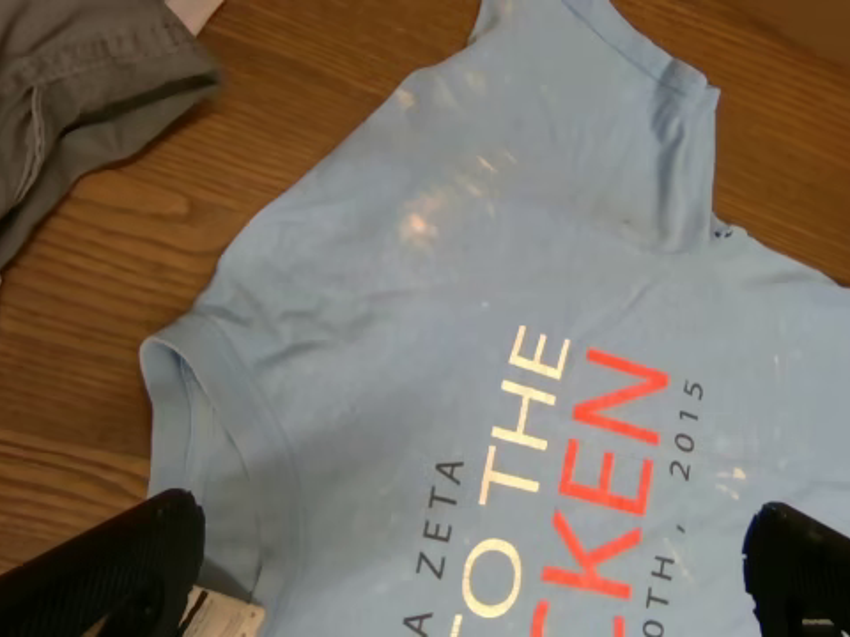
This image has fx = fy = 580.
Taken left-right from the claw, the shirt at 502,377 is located 1.3 centimetres right.
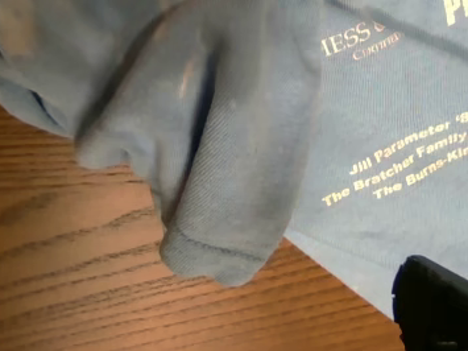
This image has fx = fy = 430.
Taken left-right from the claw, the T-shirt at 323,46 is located 4.6 centimetres right.
